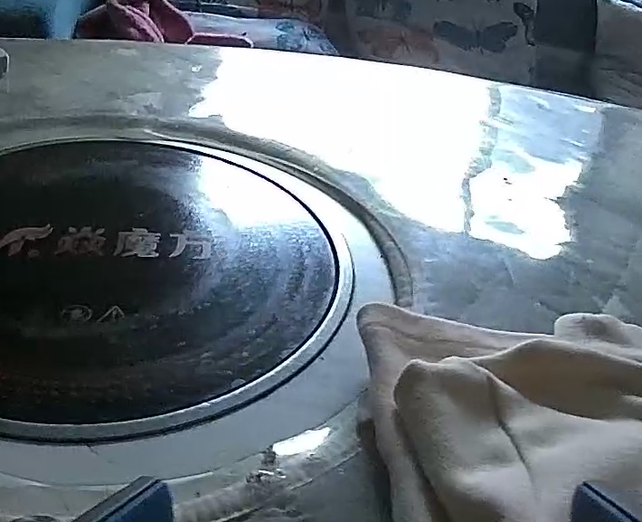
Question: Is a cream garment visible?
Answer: yes

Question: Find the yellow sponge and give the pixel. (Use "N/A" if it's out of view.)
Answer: N/A

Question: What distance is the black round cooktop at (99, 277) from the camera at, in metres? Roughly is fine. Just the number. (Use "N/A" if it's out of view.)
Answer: 0.27

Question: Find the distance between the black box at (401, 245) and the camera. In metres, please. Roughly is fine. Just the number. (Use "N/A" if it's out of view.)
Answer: N/A

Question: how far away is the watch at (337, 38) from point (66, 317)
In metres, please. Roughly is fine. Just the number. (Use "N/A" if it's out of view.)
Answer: N/A

